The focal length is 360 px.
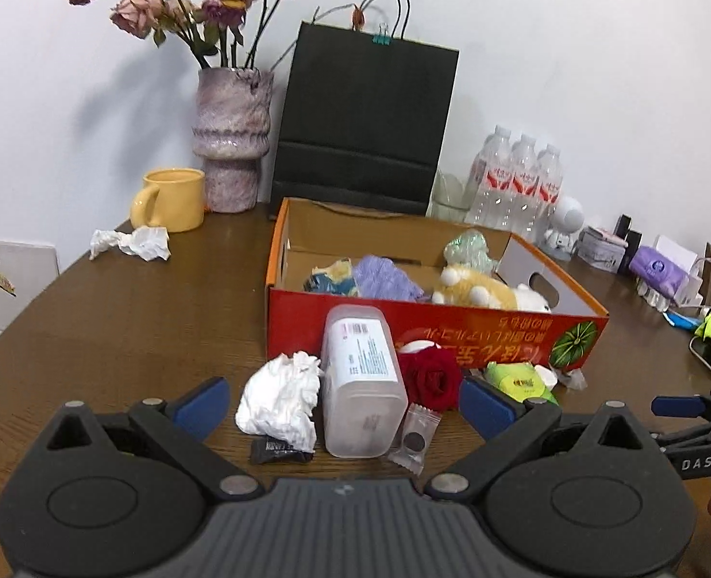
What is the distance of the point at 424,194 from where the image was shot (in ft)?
1.86

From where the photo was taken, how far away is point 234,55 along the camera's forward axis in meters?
0.43

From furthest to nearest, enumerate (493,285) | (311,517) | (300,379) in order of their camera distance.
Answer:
1. (493,285)
2. (300,379)
3. (311,517)

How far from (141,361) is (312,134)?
41.2 cm

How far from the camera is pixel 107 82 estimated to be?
51.1 cm

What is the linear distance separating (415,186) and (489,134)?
235 mm

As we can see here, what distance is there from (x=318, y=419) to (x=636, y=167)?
3.101 ft

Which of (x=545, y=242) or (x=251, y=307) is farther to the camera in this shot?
(x=545, y=242)

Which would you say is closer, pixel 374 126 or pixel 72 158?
pixel 374 126

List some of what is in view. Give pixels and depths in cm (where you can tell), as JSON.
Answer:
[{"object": "clear plastic jar", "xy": [362, 378]}, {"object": "red cardboard box", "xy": [444, 327], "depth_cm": 27.1}, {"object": "crumpled tissue", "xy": [130, 243], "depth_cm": 38.3}, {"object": "crinkly bag", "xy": [468, 253], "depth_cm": 44.4}, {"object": "black paper bag", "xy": [367, 122], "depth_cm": 51.4}, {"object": "white tissue wad", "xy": [282, 397], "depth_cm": 20.0}]

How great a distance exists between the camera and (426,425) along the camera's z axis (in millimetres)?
233

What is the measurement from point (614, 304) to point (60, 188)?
117.5 cm

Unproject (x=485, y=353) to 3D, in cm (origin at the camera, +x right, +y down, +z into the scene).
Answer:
(11.2, 5.5, 29.4)

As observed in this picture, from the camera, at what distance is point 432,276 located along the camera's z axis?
1.556ft

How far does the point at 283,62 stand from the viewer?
54.0 cm

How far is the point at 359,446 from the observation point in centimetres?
20.5

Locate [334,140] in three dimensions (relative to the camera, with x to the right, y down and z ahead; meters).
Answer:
(-0.031, -0.229, 0.523)

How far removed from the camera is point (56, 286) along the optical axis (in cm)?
30.1
